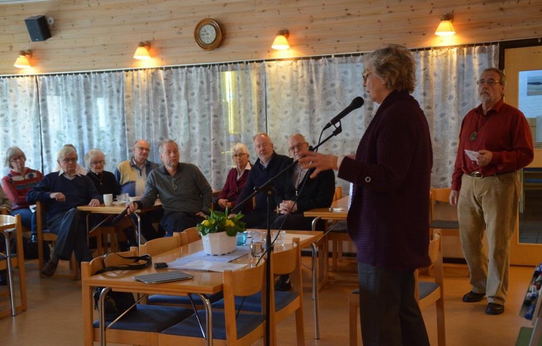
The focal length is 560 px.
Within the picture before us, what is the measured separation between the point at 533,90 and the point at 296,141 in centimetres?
232

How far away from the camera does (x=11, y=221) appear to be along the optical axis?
423 cm

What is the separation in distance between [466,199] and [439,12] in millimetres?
2308

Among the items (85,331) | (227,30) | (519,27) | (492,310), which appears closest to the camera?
(85,331)

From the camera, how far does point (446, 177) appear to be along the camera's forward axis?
5.59m

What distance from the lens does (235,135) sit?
6336 millimetres

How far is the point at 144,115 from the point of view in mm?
6668

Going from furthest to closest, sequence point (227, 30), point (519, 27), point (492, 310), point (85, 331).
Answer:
1. point (227, 30)
2. point (519, 27)
3. point (492, 310)
4. point (85, 331)

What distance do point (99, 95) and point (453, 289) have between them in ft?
15.3

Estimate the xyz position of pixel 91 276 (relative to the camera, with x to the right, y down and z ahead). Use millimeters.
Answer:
(-780, 451, 2424)

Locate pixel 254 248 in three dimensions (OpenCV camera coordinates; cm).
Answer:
(-8, 38, 279)

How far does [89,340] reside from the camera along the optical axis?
8.01 feet

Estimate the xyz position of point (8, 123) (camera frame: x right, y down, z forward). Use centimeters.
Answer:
(-340, -65, 721)

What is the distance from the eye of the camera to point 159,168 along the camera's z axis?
219 inches

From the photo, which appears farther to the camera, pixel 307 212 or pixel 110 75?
pixel 110 75

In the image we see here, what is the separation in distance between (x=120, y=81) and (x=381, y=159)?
525cm

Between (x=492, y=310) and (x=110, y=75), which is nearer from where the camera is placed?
(x=492, y=310)

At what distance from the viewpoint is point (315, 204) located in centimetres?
482

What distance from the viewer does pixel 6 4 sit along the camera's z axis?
23.6 feet

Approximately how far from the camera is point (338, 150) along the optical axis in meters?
5.94

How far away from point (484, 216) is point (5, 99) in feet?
19.9

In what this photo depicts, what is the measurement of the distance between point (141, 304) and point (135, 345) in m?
0.35
